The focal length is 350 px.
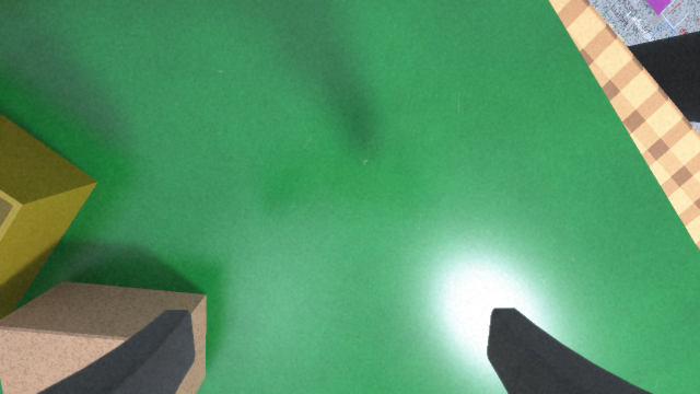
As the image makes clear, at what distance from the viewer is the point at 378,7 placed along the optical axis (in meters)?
0.13

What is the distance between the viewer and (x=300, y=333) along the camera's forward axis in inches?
6.64

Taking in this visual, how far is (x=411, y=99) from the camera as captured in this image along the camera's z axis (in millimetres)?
141

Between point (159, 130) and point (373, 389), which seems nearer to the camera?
point (159, 130)

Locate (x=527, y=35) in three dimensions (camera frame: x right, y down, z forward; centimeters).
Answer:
(6.9, -6.3, 13.5)

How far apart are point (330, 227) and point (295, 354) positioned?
0.07 meters

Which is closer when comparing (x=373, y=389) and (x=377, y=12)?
(x=377, y=12)

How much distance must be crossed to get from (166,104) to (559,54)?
0.16 meters

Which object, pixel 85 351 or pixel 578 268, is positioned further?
pixel 578 268

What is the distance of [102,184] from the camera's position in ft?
0.49

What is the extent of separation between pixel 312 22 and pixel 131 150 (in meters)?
0.09

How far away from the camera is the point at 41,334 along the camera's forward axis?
0.13m

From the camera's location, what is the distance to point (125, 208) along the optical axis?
0.15 meters

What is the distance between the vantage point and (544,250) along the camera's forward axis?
6.22 inches

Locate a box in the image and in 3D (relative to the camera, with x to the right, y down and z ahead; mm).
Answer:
(86, 332), at (-99, 51, 130)

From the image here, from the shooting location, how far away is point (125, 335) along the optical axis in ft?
0.43

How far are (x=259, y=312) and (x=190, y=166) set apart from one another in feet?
0.24

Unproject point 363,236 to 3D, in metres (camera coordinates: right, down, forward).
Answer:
(0.006, 0.018, 0.156)
